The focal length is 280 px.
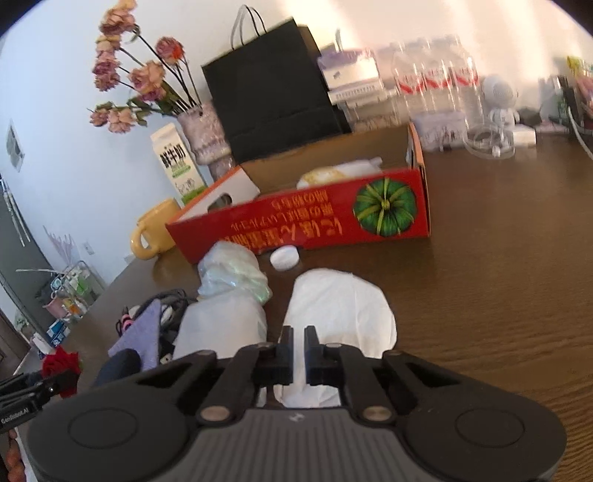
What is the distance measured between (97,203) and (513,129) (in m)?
1.547

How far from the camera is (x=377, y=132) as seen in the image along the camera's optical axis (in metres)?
0.388

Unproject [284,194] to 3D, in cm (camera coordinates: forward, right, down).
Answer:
(25.8, -1.3, -7.0)

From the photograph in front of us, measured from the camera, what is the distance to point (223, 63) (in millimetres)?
467

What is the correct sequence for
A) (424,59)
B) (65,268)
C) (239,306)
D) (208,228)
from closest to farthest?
(239,306) < (208,228) < (424,59) < (65,268)

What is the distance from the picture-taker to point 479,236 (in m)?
0.214

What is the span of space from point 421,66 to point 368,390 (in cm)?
61.8

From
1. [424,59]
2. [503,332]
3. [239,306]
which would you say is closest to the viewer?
[503,332]

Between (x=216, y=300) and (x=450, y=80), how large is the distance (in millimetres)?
588

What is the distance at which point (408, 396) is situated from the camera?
0.063 m

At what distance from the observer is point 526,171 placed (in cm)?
26.7

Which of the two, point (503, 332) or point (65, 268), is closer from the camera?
point (503, 332)

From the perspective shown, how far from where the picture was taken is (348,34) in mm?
439

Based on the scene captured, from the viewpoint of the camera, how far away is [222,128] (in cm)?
57.7

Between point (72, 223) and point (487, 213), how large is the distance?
188.3cm

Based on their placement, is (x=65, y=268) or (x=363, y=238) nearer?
(x=363, y=238)

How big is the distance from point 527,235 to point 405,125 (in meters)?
0.265

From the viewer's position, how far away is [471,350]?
0.139 meters

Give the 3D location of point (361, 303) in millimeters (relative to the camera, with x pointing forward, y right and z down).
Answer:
(170, 40, 23)

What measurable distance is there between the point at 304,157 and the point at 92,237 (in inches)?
56.46

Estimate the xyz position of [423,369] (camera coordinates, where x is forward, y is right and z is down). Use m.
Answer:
(0.075, 0.039, 0.031)

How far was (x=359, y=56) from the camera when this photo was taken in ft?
1.223

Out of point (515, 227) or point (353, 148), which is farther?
point (353, 148)
